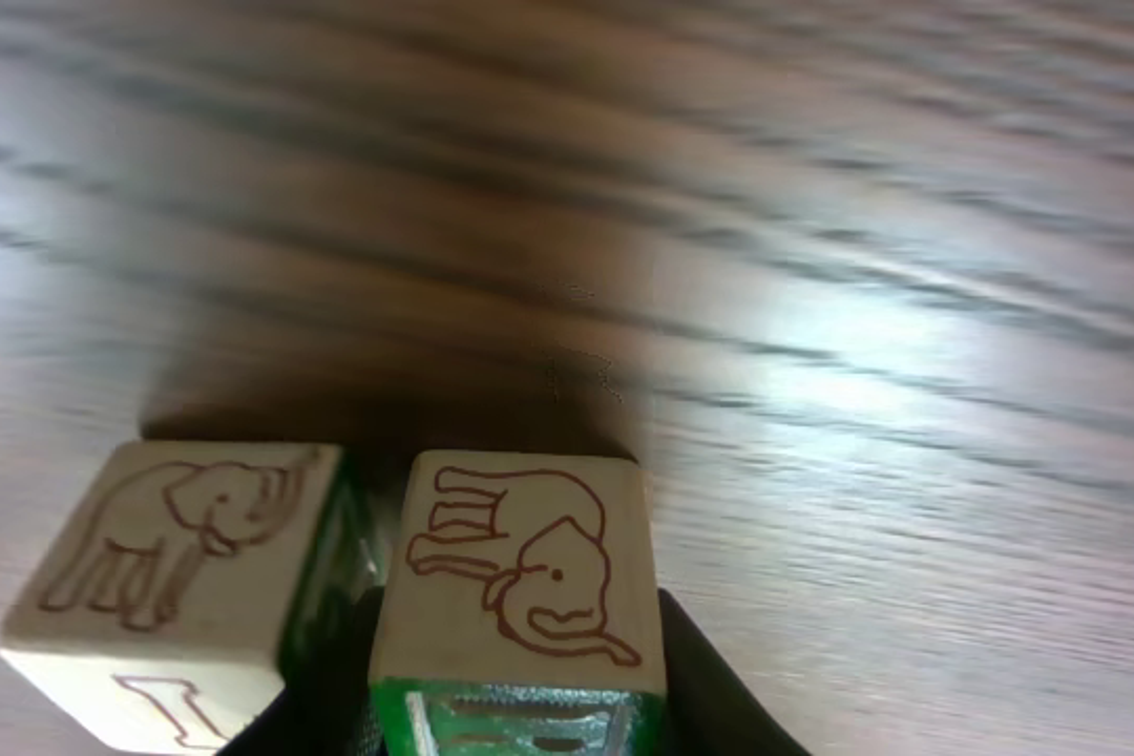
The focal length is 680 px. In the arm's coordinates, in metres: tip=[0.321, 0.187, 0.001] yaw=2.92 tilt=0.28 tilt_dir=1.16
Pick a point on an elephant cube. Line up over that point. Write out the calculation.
Elephant cube: pixel (208, 570)
Where the gripper would land: (516, 552)
Error right in the picture ~ -0.032 m
Error up in the picture ~ 0.025 m (measured in the arm's xy plane; from this camera angle, the point appears below the landing spot)
Picture right, in the arm's axes = (cos(yaw), sin(yaw)) = (cos(2.92), sin(2.92)) = (-0.976, 0.220)
Picture up, in the arm's axes = (-sin(yaw), cos(yaw)) = (-0.220, -0.976)
Move = error right * picture right + error up * picture up = -0.032 * (-0.976, 0.220) + 0.025 * (-0.220, -0.976) = (0.026, -0.031) m
Target = tip + move = (0.321, 0.187) + (0.026, -0.031) = (0.347, 0.156) m
Length of the move = sqrt(0.026**2 + (-0.031)**2) = 0.040 m
Lined up already (within 0.02 m)? 0.040 >= 0.02, so no
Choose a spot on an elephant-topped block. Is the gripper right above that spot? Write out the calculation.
Elephant-topped block: pixel (515, 664)
Where the gripper would land: (516, 552)
Error right in the picture ~ 0.001 m
Error up in the picture ~ 0.026 m (measured in the arm's xy plane; from this camera angle, the point appears below the landing spot)
Picture right, in the arm's axes = (cos(yaw), sin(yaw)) = (cos(2.92), sin(2.92)) = (-0.976, 0.220)
Picture up, in the arm's axes = (-sin(yaw), cos(yaw)) = (-0.220, -0.976)
Move = error right * picture right + error up * picture up = 0.001 * (-0.976, 0.220) + 0.026 * (-0.220, -0.976) = (-0.007, -0.025) m
Target = tip + move = (0.321, 0.187) + (-0.007, -0.025) = (0.314, 0.162) m
Length of the move = sqrt((-0.007)**2 + (-0.025)**2) = 0.026 m
Lined up (within 0.02 m)? 0.026 >= 0.02, so no
